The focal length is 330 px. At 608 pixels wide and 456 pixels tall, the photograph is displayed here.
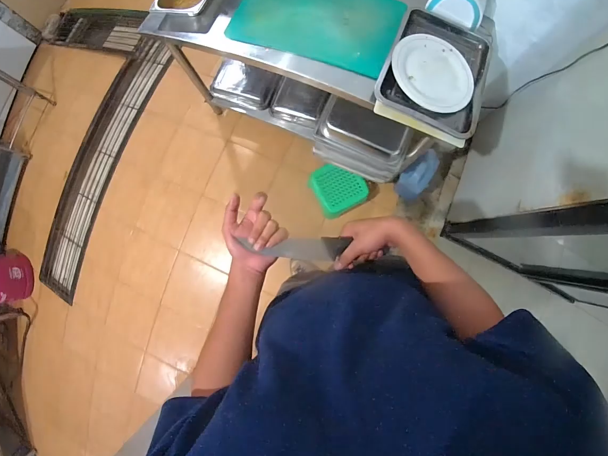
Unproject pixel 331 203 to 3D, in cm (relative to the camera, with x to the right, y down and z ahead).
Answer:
(11.6, -10.4, 138.7)

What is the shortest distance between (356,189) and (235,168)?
1.878 ft

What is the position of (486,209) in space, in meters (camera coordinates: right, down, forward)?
(0.633, -0.071, 1.007)

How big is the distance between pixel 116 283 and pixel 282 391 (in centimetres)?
156.9

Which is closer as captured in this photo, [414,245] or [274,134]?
[414,245]

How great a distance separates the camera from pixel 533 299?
4.569ft

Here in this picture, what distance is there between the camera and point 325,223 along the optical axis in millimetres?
1468

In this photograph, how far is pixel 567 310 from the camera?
127.6 centimetres

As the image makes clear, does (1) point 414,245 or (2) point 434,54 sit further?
(2) point 434,54

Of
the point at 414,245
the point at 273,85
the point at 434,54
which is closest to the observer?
the point at 414,245

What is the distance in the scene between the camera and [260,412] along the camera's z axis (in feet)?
0.812

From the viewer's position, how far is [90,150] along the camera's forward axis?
1.509 metres

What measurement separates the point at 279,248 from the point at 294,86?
3.108 ft

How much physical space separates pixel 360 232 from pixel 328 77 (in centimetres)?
230.3

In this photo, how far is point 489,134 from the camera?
1187 mm

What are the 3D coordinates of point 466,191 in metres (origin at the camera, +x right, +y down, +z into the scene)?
(0.661, -0.153, 1.213)

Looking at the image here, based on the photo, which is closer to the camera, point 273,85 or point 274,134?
point 273,85

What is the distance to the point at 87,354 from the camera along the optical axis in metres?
1.497

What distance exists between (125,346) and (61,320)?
0.442 m

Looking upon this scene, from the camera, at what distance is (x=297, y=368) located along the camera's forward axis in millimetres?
286

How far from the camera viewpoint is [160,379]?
155.0cm

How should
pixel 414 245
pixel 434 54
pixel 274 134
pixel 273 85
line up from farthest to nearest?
pixel 274 134 → pixel 273 85 → pixel 434 54 → pixel 414 245

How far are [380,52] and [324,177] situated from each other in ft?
2.287
